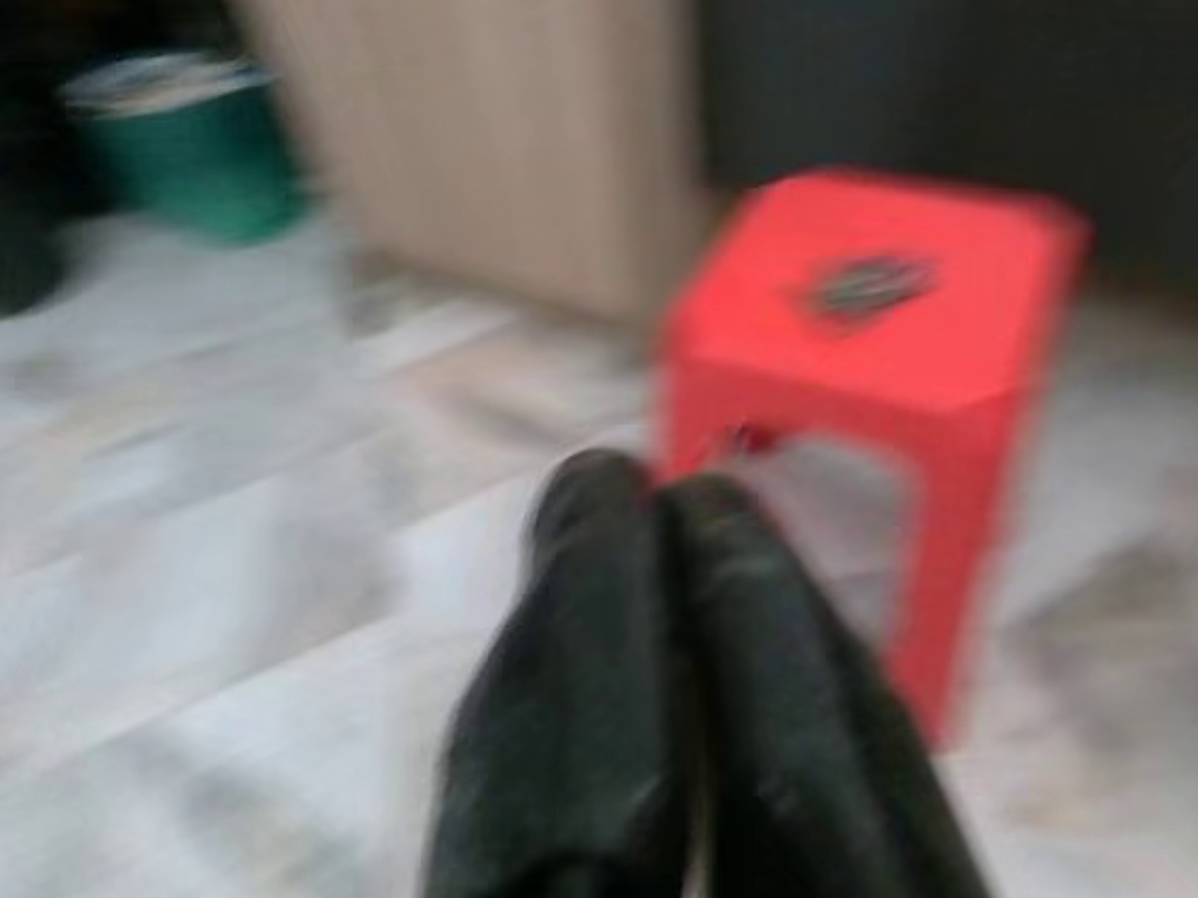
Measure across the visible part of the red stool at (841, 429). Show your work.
Real size ≈ 25.9 cm
Opposite edges: (665, 381), (1005, 475)
Size in the image = √((1005 − 665)² + (475 − 381)²) = 353 px
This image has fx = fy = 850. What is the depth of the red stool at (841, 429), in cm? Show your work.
Distance = focal length × real size / size in the image = 850 × 25.9 / 353 = 62.4 cm
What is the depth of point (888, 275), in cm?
66.7
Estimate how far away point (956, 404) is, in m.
0.57
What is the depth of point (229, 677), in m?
1.00
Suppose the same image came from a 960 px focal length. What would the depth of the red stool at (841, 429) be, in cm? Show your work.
Distance = focal length × real size / size in the image = 960 × 25.9 / 353 = 70.4 cm
